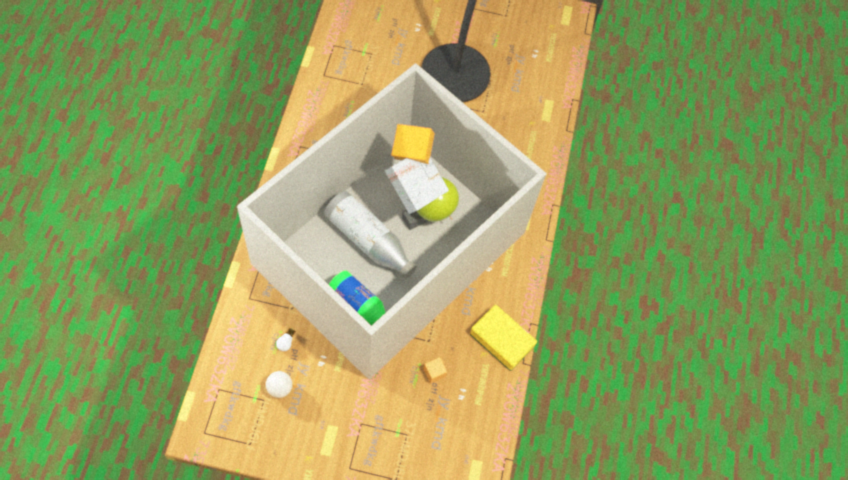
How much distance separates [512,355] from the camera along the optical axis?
160.7 cm

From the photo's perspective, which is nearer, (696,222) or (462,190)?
(462,190)

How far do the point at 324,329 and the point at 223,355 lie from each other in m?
0.178

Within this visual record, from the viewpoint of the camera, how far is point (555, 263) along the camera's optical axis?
2.395m

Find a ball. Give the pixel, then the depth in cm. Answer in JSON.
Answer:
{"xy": [279, 384], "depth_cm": 155.0}

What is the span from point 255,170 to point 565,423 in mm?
1007

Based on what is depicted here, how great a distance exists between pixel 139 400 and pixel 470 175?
98.6 centimetres

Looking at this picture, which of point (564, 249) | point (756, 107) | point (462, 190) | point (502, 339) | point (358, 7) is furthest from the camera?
point (756, 107)

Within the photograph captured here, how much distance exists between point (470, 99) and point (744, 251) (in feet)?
3.249

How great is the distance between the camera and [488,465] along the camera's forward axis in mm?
1557

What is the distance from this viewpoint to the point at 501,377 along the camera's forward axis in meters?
1.624

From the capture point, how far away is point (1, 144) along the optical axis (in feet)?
7.995

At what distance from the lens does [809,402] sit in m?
2.279

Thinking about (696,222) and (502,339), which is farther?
(696,222)

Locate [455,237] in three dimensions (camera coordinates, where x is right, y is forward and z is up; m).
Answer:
(0.057, 1.732, 0.005)

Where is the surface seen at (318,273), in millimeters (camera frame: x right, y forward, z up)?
(-187, 1683, -59)

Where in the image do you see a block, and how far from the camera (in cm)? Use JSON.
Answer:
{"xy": [413, 143], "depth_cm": 158.5}

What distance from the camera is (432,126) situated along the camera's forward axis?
1.716 meters

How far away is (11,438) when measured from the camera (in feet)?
6.944
